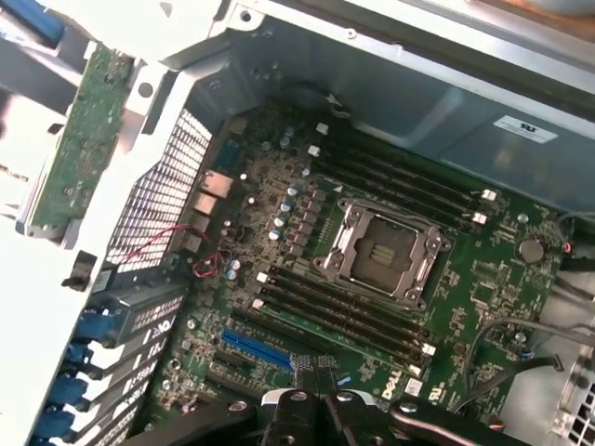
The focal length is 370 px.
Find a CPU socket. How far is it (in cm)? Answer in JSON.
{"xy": [385, 250], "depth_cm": 31.3}
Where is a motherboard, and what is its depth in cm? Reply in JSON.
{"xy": [348, 250], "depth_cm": 30.9}
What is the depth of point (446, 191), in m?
0.312
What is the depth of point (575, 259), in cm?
31.6
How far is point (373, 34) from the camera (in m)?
0.173
